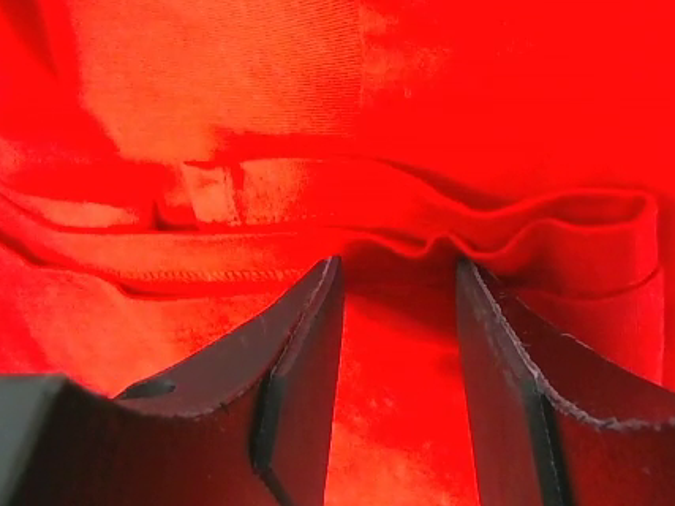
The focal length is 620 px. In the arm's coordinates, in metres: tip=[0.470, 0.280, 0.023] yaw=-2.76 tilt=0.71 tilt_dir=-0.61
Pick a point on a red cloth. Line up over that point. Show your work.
Red cloth: pixel (407, 48)
Going straight down, the gripper lands at: (409, 265)
Gap right in the picture ≈ 0.001 m
Gap up in the picture ≈ 0.053 m
Picture right, in the arm's axes = (cos(yaw), sin(yaw)) = (cos(-2.76), sin(-2.76)) = (-0.928, -0.372)
Picture up, in the arm's axes = (-sin(yaw), cos(yaw)) = (0.372, -0.928)
Move = gap right * picture right + gap up * picture up = 0.001 * (-0.928, -0.372) + 0.053 * (0.372, -0.928) = (0.019, -0.050) m
Target = tip + move = (0.470, 0.280) + (0.019, -0.050) = (0.489, 0.230) m
Distance to move = sqrt(0.019^2 + (-0.050)^2) = 0.053 m
Lined up before the move (within 0.02 m)? 0.053 >= 0.02, so no
